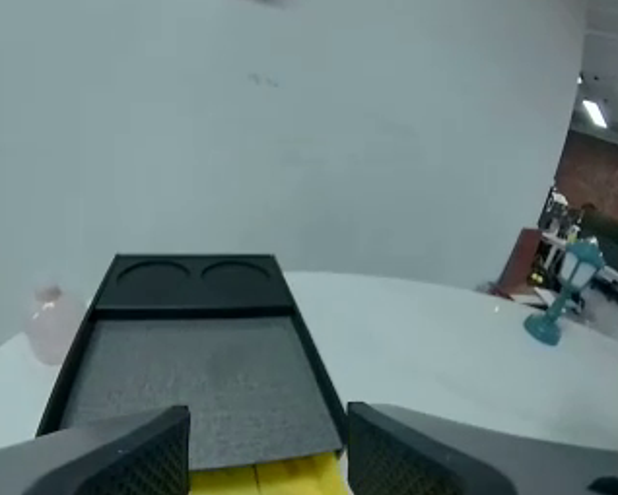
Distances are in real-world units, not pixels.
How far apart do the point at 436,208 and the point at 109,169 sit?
969 mm

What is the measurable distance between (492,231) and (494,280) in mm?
456

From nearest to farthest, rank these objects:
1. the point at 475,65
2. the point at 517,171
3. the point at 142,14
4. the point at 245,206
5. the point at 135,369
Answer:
the point at 135,369
the point at 142,14
the point at 245,206
the point at 475,65
the point at 517,171

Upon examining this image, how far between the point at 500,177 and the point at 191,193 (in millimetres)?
1244

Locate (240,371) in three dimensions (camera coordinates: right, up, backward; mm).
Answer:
(-55, -102, -223)

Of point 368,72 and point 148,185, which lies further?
point 368,72

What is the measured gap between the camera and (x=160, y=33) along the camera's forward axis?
1.310 feet

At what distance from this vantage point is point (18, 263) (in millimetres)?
411

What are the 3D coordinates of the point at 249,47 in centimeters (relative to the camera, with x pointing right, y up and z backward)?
(-10.3, 38.0, -48.7)

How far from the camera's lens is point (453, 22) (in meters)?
0.693

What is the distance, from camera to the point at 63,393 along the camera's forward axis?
153mm

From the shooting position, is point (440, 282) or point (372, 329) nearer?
point (372, 329)

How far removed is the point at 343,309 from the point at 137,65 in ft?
1.744

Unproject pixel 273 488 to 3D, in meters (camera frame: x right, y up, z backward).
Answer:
(-0.023, -0.187, -0.186)

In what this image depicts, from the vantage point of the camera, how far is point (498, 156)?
1085mm

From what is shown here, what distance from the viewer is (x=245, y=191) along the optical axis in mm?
615

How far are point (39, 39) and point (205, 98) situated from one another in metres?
0.305

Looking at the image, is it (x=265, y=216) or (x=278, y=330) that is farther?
(x=265, y=216)

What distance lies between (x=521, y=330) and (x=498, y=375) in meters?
0.167

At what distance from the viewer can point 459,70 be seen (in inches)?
30.84

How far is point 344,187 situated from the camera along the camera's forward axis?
749 mm

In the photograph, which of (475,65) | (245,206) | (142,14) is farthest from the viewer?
(475,65)

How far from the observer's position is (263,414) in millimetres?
192
